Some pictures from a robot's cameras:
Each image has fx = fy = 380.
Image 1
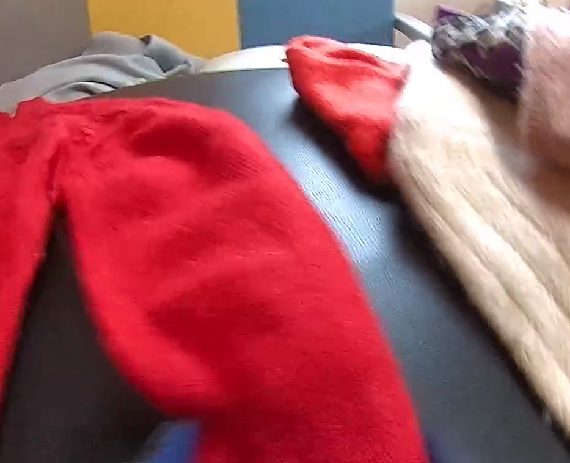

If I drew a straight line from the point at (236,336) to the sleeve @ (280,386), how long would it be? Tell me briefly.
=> roughly 0.020 m
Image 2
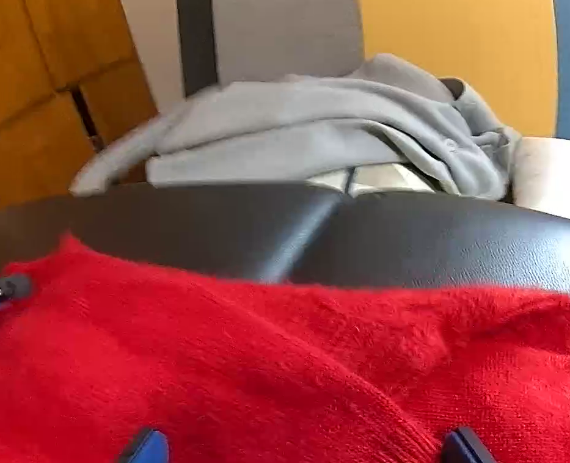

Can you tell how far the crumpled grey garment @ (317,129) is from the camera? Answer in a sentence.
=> The camera is 0.549 m from the crumpled grey garment @ (317,129).
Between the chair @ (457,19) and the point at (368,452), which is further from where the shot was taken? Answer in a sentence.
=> The chair @ (457,19) is further.
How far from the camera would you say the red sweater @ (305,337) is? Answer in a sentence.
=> I'd say 0.138 m.
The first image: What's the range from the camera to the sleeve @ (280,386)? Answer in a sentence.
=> It's about 0.088 m away.
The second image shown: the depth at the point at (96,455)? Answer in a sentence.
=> I'd estimate 0.108 m.
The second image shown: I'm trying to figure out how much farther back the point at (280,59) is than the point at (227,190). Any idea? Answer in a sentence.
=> My estimate is 0.468 m.
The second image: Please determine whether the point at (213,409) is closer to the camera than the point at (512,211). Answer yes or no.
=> Yes.
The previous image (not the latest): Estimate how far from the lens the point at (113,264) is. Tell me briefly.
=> Estimated at 0.136 m.
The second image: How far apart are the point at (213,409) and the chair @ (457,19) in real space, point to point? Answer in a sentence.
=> They're about 0.748 m apart.
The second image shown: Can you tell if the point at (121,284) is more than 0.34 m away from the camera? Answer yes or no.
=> No.
